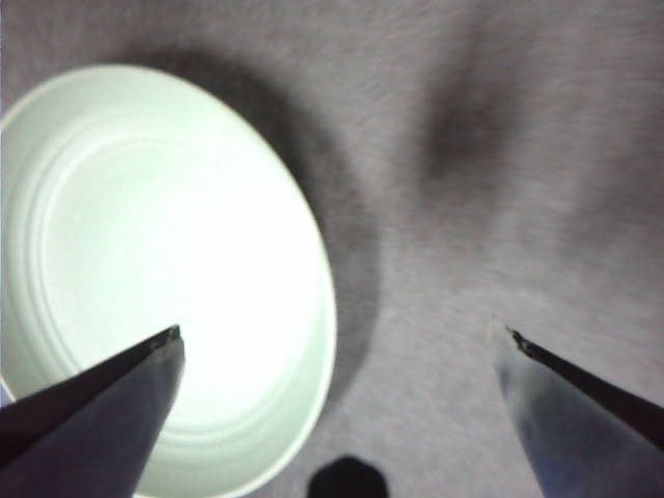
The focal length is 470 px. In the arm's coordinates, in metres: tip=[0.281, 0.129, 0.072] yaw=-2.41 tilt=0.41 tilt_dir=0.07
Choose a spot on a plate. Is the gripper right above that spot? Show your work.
Plate: pixel (153, 215)
Spot straight below the gripper: (390, 291)
Error right in the picture ≈ -0.112 m
Error up in the picture ≈ 0.029 m
Picture right, in the arm's axes = (cos(yaw), sin(yaw)) = (cos(-2.41), sin(-2.41)) = (-0.744, -0.668)
Picture up, in the arm's axes = (-sin(yaw), cos(yaw)) = (0.668, -0.744)
Move = error right × picture right + error up × picture up = -0.112 × (-0.744, -0.668) + 0.029 × (0.668, -0.744) = (0.103, 0.053) m
Target = tip + move = (0.281, 0.129) + (0.103, 0.053) = (0.384, 0.182) m
Distance to move = √(0.103² + 0.053²) = 0.116 m
Lined up (within 0.02 m)? 0.116 ≥ 0.02, so no
